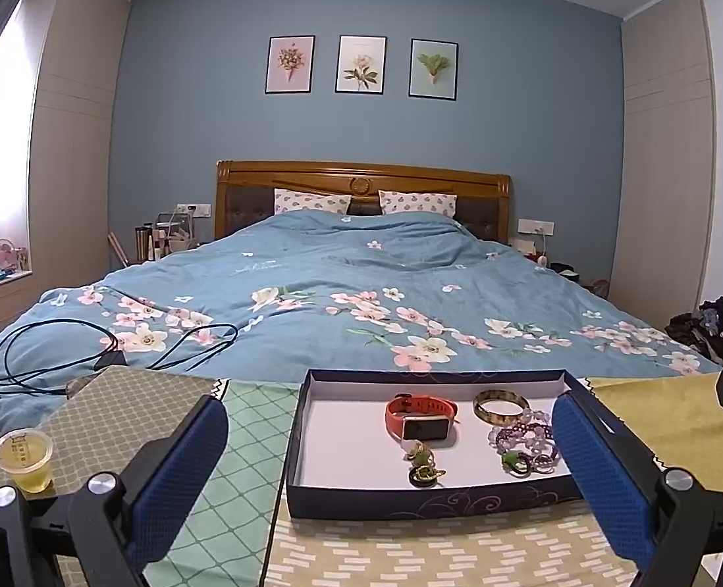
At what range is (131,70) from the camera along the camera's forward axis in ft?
7.536

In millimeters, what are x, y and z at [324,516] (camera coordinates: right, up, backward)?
(-28, -158, -255)

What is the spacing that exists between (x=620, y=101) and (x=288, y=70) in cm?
231.2

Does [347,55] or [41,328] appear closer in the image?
[41,328]

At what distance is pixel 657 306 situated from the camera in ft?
6.470

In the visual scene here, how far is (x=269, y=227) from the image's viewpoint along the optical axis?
205.7 cm

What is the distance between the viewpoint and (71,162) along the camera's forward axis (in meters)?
2.035

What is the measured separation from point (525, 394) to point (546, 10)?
112.48 inches

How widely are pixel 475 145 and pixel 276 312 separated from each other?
78.85 inches

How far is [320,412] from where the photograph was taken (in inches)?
15.72

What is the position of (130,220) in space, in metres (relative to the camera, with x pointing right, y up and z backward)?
(-1.679, 0.514, -2.563)

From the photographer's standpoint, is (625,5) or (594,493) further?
(625,5)

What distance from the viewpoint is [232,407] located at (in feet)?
1.294

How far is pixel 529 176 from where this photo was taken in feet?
7.842

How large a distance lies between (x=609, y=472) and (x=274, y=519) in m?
0.246

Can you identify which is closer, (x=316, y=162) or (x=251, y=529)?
(x=251, y=529)

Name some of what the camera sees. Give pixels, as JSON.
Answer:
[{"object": "cup", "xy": [24, 459]}]

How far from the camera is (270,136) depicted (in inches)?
94.51
